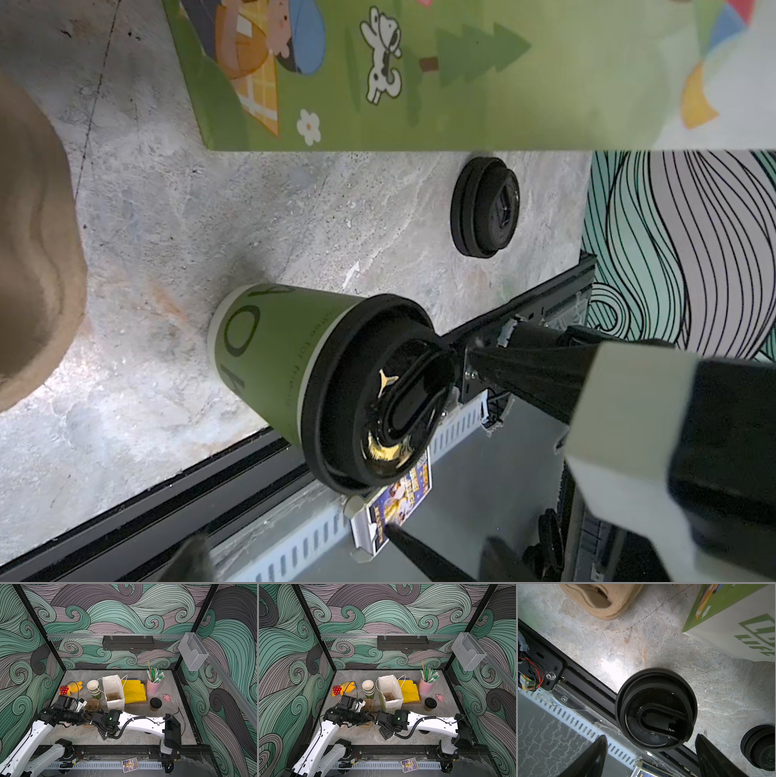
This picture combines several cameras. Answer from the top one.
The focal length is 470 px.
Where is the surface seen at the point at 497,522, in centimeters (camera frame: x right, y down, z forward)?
(15.1, 30.6, 68.1)

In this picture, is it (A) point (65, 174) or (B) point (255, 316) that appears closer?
(A) point (65, 174)

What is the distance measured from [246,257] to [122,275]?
7.2 centimetres

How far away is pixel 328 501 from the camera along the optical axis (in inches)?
14.78

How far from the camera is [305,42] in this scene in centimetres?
17.5

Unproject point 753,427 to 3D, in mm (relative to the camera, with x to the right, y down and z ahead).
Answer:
(65, 23, 90)

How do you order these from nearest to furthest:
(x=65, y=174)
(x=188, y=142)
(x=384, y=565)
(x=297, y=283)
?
1. (x=65, y=174)
2. (x=188, y=142)
3. (x=297, y=283)
4. (x=384, y=565)

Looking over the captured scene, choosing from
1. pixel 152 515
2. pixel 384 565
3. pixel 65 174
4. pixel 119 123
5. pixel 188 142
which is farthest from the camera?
pixel 384 565

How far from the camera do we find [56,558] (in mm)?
219

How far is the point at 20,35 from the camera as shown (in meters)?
0.174

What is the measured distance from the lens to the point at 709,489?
8.7 cm

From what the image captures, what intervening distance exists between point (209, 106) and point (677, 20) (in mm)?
193

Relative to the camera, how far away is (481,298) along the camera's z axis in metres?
0.522

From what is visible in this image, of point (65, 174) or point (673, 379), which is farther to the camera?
point (65, 174)

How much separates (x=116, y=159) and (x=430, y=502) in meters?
0.439

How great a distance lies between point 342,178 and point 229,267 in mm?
103

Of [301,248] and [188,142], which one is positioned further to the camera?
[301,248]

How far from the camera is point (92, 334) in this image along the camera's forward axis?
215 mm

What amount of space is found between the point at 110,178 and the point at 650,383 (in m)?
0.222

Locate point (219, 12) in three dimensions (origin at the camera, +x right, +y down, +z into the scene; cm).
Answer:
(-7.2, -11.1, 19.5)

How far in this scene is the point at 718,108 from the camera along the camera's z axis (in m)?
0.113

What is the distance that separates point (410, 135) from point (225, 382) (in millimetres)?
166

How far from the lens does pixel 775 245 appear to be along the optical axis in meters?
0.668
